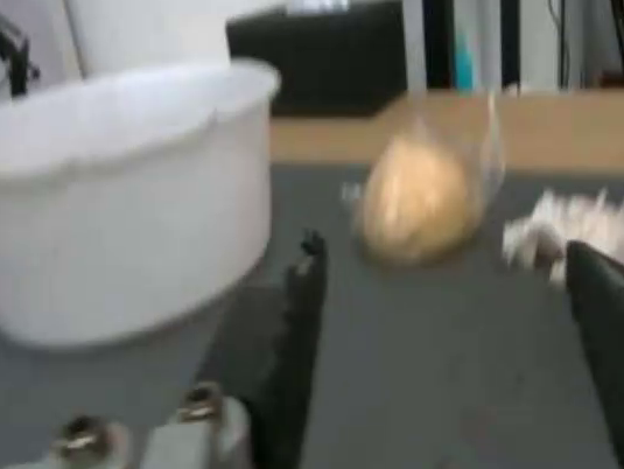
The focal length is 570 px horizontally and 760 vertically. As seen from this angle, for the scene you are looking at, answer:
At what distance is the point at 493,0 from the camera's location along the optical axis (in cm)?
142.1

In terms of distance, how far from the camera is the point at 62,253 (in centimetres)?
34.4

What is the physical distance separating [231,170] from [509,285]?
0.601ft

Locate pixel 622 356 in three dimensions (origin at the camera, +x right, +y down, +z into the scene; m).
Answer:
(0.055, 0.016, 0.094)

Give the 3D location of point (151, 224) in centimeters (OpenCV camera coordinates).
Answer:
(-8.9, -0.4, 34.3)

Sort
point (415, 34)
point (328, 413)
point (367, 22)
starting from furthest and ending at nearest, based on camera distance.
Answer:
point (415, 34) → point (367, 22) → point (328, 413)

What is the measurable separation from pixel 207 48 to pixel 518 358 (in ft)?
2.568

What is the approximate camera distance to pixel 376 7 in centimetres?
71.5

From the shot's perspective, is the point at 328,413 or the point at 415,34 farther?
the point at 415,34

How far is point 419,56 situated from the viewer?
40.07 inches

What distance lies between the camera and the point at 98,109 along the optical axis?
0.517 metres

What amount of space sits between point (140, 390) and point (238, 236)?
0.098 m

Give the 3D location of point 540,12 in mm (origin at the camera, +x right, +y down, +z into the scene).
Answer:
(704, -518, 1705)

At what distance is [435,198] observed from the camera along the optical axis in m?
0.372

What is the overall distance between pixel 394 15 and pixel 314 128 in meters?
0.157

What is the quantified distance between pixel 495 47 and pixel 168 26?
0.825m

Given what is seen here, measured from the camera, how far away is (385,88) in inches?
29.06

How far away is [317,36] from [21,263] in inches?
17.45

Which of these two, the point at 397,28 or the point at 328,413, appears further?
the point at 397,28

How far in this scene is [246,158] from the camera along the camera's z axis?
0.383 m

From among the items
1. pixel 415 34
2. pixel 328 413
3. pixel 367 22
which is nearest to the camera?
pixel 328 413

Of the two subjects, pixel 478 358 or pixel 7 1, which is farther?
pixel 7 1

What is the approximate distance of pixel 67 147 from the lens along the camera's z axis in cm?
50.6
